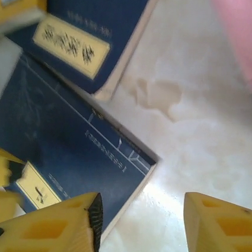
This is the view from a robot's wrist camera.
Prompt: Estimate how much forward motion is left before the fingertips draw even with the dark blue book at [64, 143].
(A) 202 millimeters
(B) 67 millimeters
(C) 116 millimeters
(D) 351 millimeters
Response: C

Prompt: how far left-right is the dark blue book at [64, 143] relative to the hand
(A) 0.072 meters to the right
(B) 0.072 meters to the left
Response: B

